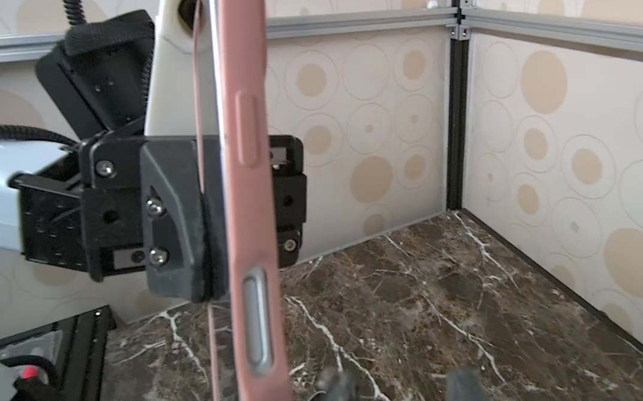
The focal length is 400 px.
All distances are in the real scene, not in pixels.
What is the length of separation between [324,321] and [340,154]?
12.17 inches

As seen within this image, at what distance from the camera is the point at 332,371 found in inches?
23.97

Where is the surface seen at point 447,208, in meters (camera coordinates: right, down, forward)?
(0.319, 0.018, 0.972)

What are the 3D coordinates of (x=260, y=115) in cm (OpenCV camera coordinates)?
(-1.4, -2.0, 10.4)

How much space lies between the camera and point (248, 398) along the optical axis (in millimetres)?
91

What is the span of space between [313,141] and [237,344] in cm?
72.2

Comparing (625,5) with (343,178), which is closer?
(625,5)

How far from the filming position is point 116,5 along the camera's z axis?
24.38 inches

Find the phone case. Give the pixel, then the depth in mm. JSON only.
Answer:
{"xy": [241, 153], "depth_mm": 99}

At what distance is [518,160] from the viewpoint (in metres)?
0.742

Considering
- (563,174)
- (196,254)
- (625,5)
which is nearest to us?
(196,254)

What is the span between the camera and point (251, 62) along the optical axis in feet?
0.347

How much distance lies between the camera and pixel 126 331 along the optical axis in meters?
0.750

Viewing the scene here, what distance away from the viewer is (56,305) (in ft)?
2.567

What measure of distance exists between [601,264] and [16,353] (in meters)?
0.935

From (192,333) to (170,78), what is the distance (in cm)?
59.3

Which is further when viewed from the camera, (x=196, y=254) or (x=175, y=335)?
(x=175, y=335)

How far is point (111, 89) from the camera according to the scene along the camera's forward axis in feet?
0.846
